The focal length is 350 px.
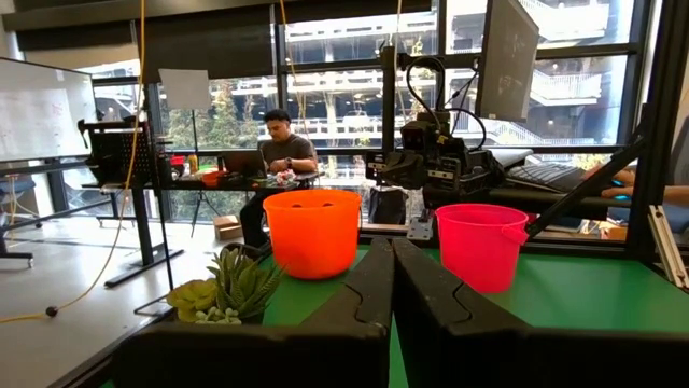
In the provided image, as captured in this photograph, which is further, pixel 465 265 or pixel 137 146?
pixel 137 146

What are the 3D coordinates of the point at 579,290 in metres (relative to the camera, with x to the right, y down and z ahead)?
(0.370, 0.148, 0.550)

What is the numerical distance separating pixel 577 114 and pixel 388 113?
2.716m

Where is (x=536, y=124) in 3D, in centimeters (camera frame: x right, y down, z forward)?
(174.7, -67.6, 320.1)

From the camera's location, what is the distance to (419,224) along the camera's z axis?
837mm

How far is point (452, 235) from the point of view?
0.549 m

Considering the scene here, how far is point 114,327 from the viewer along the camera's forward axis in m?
2.039

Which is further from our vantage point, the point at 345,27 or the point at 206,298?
the point at 345,27

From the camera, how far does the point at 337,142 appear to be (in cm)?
359.9

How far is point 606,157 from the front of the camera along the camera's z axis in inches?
122.84

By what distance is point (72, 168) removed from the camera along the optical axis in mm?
3610

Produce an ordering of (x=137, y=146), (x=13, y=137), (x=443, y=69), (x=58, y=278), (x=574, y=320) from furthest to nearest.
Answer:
(x=13, y=137)
(x=58, y=278)
(x=137, y=146)
(x=443, y=69)
(x=574, y=320)

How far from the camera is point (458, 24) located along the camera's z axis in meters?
3.255

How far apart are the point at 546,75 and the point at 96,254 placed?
4400 mm

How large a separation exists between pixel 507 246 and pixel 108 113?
14.754 feet

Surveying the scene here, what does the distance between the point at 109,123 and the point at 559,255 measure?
8.369 ft

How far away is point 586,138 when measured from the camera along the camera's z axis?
10.304 ft

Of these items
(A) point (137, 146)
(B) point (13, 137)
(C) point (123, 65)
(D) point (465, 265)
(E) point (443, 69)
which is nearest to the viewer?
(D) point (465, 265)

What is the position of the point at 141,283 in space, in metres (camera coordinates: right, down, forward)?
(-1.547, 0.647, 2.597)

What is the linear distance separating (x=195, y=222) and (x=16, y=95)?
197.2cm

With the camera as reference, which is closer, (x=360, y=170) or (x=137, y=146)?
(x=137, y=146)

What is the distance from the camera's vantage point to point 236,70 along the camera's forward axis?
3511 millimetres

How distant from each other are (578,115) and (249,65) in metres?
3.145
